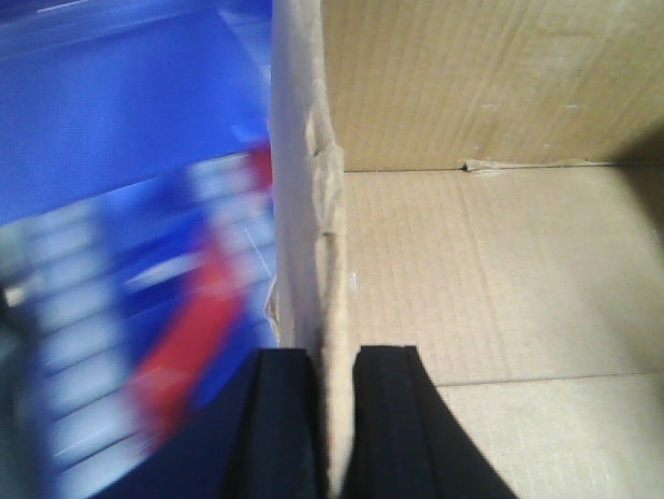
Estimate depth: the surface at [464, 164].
Roughly 36.2 centimetres
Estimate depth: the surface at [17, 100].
Roughly 39.6 centimetres
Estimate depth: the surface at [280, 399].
Roughly 9.1 centimetres
